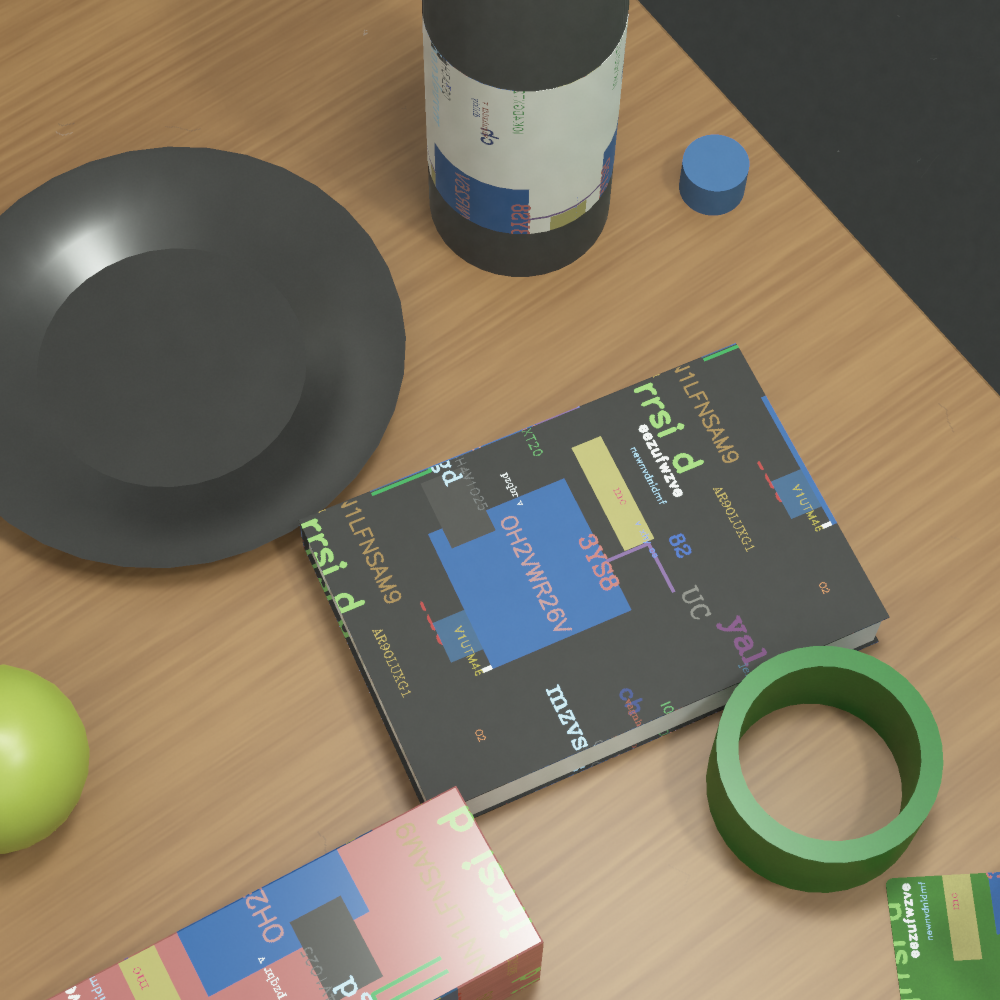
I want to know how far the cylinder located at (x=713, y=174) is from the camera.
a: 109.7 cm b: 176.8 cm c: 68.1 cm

a

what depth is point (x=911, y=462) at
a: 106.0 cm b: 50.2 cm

a

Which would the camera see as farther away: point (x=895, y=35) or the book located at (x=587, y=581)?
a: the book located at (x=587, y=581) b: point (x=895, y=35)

b

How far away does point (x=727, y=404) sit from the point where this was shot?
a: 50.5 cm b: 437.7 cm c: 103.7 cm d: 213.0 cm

c

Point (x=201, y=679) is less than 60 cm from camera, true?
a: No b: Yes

a

